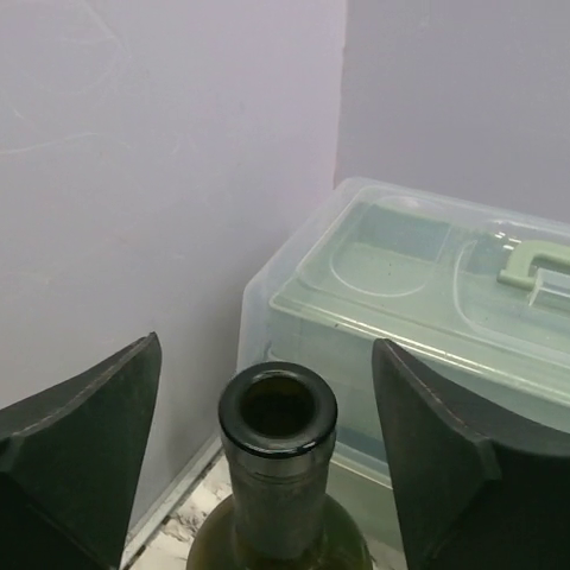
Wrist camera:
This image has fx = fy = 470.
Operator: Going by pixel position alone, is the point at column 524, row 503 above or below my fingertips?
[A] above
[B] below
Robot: B
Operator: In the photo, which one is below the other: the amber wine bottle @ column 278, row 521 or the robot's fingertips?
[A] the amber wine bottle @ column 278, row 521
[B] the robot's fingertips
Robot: A
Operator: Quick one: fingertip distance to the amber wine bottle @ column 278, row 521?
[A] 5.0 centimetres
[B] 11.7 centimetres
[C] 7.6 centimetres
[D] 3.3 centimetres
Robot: A
